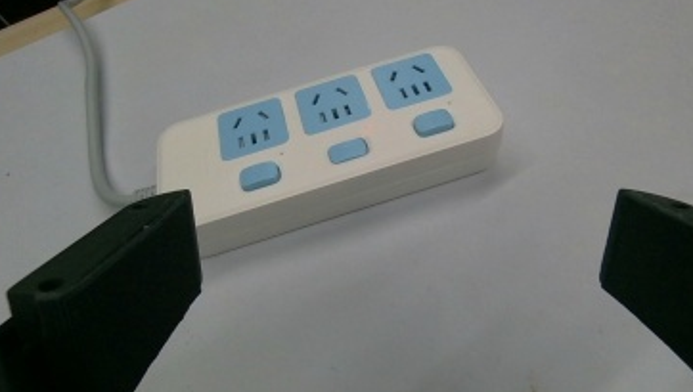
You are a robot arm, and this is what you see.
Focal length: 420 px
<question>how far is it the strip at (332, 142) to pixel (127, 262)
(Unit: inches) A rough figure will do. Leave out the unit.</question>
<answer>5</answer>
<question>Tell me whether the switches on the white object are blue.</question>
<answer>Yes, they're blue.</answer>
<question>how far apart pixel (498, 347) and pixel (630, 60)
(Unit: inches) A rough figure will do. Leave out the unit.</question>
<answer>7</answer>
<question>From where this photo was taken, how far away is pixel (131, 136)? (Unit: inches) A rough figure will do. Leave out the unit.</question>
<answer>11</answer>
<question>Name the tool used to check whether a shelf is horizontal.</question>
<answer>A spirit level.</answer>
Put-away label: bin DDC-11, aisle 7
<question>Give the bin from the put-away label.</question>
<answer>The bin is DDC-11.</answer>
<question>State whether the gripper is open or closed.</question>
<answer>It's open.</answer>
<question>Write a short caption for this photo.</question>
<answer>A white power strip with blue sockets and switches lies on a pale surface between two dark gripper fingers.</answer>
